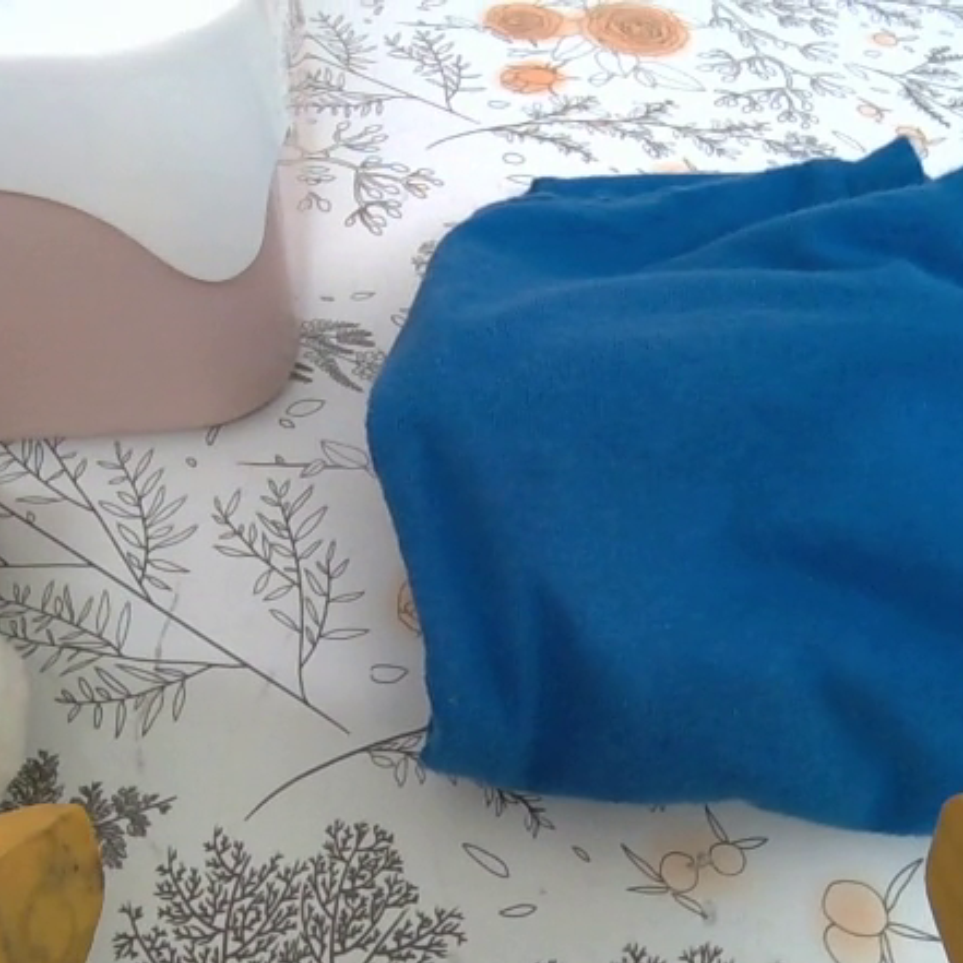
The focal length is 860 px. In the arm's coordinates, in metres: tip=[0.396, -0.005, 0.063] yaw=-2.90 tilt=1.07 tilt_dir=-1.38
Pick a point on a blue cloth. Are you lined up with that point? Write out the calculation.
Blue cloth: pixel (793, 474)
Spot straight below the gripper: (485, 943)
Offset right in the picture ≈ 0.045 m
Offset up in the picture ≈ 0.058 m
Picture right, in the arm's axes = (cos(yaw), sin(yaw)) = (cos(-2.90), sin(-2.90)) = (-0.971, -0.239)
Picture up, in the arm's axes = (-sin(yaw), cos(yaw)) = (0.239, -0.971)
Move = offset right · picture right + offset up · picture up = 0.045 · (-0.971, -0.239) + 0.058 · (0.239, -0.971) = (-0.030, -0.067) m
New position = tip + move = (0.396, -0.005) + (-0.030, -0.067) = (0.366, -0.072) m
Length of the move = √((-0.030)² + (-0.067)²) = 0.073 m
Lined up (within 0.02 m)? 0.073 ≥ 0.02, so no
